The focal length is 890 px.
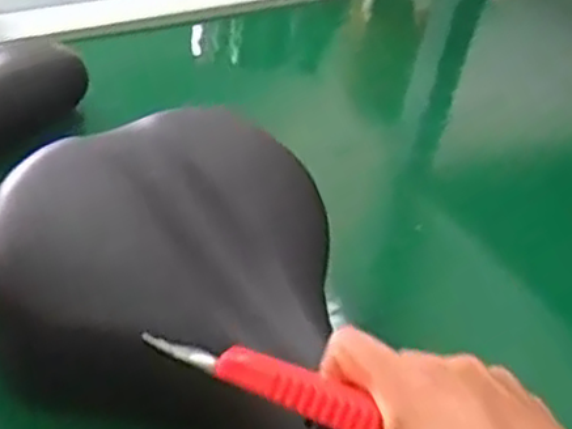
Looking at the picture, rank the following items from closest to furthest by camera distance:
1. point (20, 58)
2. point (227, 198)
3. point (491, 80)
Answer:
point (227, 198) < point (20, 58) < point (491, 80)

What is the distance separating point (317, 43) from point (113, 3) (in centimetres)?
35.5

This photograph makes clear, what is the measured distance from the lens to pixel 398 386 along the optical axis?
344 mm

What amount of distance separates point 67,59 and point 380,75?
529mm

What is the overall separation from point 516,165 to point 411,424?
1359 millimetres

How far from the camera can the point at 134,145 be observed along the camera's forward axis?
43.5 cm

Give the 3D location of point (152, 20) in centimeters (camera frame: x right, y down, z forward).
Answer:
(-11.7, -17.1, 77.3)

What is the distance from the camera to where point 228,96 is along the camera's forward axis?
1.004 metres

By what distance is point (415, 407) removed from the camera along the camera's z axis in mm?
335

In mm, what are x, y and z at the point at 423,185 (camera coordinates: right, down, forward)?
(160, -36, 1074)

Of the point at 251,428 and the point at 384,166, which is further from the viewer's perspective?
the point at 384,166

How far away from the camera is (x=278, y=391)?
13.39 inches

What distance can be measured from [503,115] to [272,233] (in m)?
1.231

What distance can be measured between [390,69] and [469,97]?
2.042ft

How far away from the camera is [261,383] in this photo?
33.8cm

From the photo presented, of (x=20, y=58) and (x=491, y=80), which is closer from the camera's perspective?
(x=20, y=58)

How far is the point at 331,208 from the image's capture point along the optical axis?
1.114 meters

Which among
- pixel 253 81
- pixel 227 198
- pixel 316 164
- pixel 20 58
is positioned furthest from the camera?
pixel 316 164

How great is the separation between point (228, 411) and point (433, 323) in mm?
730

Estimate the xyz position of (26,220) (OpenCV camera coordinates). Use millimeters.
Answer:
(-118, 3, 398)

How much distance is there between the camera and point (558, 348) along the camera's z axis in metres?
1.040

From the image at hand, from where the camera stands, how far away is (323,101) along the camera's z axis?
107.4 cm

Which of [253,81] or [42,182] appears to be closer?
[42,182]
